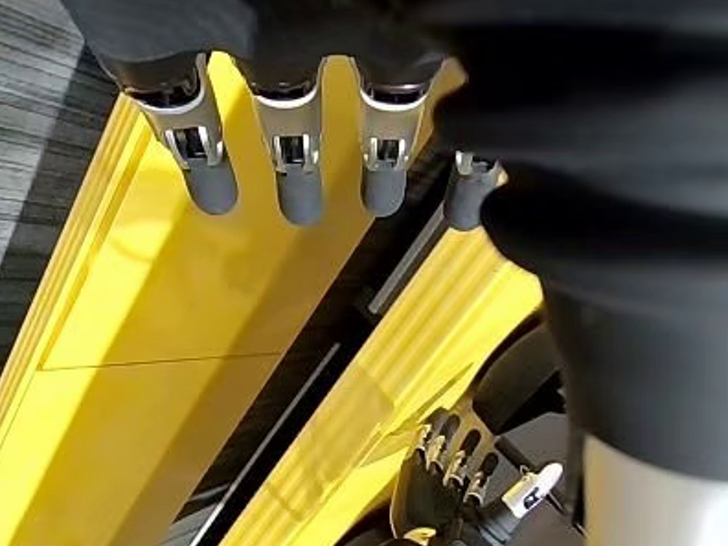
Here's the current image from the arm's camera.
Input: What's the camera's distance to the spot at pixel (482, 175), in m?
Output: 0.146 m
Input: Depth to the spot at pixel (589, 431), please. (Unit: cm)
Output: 7.7 cm
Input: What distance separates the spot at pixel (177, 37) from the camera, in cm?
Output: 9.1 cm
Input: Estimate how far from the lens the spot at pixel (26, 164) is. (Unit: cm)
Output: 75.8 cm
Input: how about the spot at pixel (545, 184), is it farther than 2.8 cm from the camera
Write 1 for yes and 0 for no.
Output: 1
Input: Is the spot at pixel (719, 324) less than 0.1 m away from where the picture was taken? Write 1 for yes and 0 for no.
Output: 1
